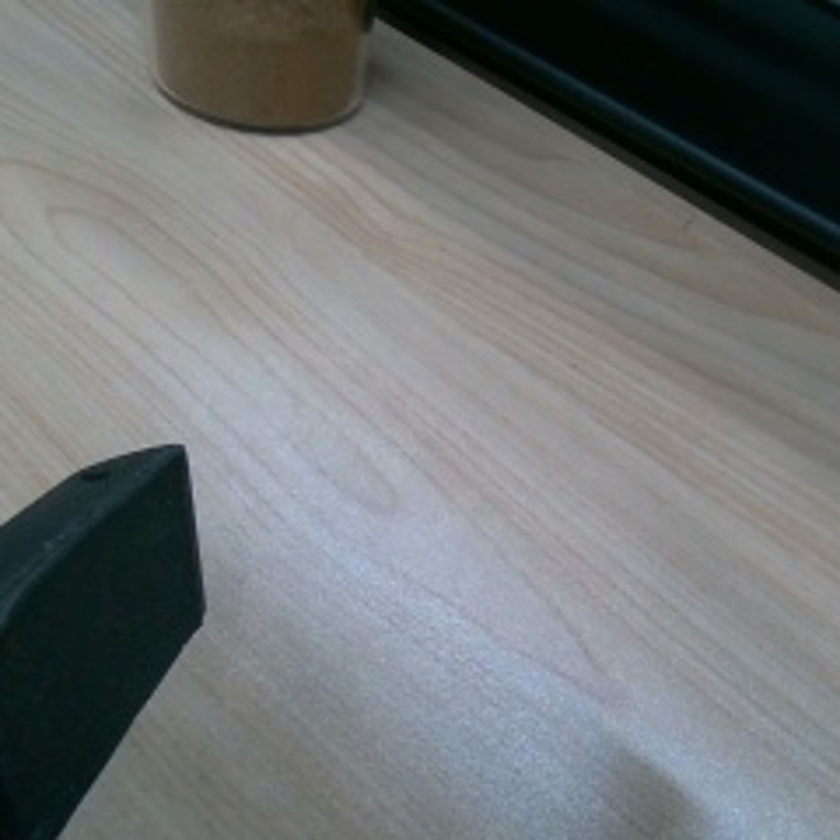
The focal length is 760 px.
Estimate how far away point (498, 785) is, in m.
0.08
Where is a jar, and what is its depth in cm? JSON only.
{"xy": [260, 57], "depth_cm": 13.2}
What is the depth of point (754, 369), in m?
0.13
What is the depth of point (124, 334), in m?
0.10
